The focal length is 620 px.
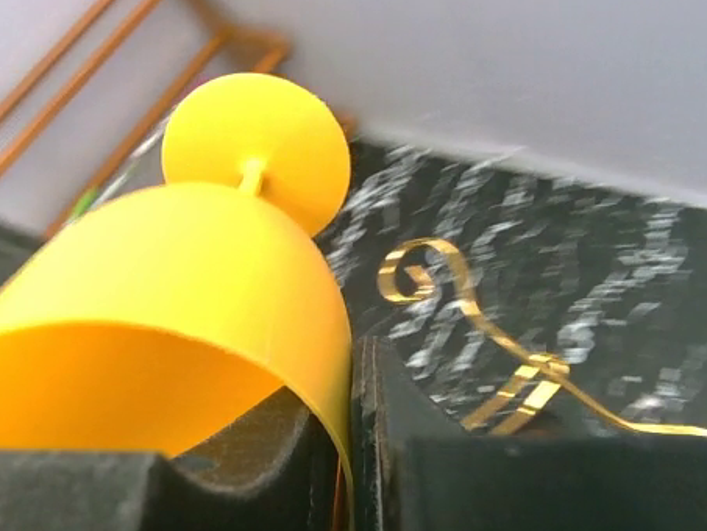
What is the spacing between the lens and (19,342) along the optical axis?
12.9 cm

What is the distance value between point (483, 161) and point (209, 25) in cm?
40.9

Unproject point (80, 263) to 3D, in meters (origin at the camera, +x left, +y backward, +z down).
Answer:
(0.046, -0.106, 0.000)

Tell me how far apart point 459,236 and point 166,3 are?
1.590ft

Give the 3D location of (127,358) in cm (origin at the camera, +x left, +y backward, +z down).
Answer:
(5.4, -14.9, 2.2)

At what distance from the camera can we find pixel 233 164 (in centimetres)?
24.5

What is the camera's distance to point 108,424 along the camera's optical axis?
0.145m

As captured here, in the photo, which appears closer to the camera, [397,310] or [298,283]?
[298,283]

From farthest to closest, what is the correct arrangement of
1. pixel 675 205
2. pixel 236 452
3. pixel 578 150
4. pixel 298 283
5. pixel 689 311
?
pixel 578 150
pixel 675 205
pixel 689 311
pixel 298 283
pixel 236 452

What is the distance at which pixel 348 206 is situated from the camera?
0.797 meters

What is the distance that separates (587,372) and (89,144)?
64.7cm

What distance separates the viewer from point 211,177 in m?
0.248

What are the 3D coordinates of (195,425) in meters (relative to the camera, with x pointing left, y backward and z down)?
(0.039, -0.153, 0.040)

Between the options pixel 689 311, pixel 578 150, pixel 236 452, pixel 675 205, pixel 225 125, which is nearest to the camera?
pixel 236 452

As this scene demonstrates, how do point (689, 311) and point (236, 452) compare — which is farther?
point (689, 311)

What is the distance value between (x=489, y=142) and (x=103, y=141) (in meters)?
0.487

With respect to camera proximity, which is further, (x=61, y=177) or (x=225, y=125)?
(x=61, y=177)

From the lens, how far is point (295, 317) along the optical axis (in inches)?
4.33

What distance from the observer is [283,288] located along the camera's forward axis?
0.114 m

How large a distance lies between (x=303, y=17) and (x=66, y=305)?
0.705 metres

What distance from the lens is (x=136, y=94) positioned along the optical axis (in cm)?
81.5

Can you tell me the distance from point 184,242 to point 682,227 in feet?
1.979

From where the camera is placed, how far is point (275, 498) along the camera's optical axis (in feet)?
0.229
